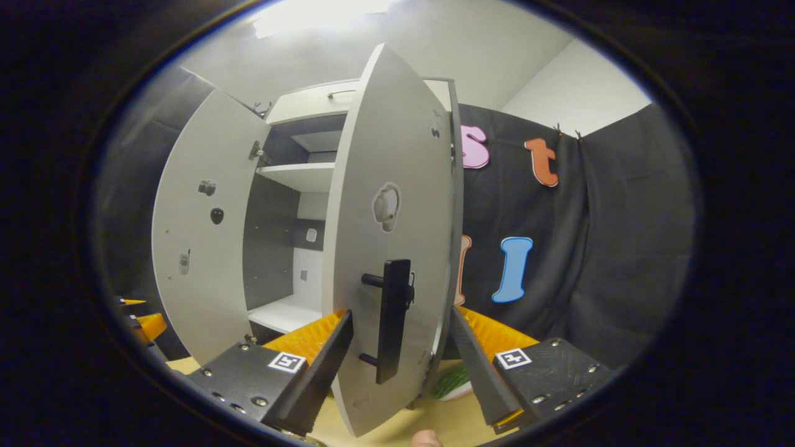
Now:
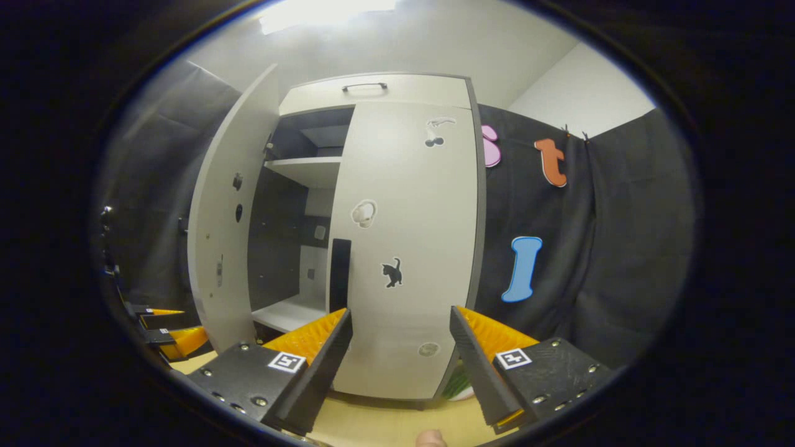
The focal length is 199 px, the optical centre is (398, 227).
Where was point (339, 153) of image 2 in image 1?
[331, 158]
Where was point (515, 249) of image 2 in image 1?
[504, 250]
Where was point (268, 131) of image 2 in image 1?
[253, 138]
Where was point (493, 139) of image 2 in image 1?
[481, 140]
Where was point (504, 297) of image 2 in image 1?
[495, 297]
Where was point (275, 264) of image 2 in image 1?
[269, 266]
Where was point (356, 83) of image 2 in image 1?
[342, 90]
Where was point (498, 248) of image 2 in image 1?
[487, 249]
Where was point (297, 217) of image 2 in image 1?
[289, 221]
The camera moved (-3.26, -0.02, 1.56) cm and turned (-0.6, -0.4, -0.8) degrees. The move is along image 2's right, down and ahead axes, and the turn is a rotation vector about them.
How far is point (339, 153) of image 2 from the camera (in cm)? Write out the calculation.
In image 1: (331, 158)
Lens distortion: too large to triangulate
Estimated depth ~ 64.2 cm
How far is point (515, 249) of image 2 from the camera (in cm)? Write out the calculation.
In image 1: (504, 250)
Lens distortion: too large to triangulate
Estimated depth ~ 66.5 cm
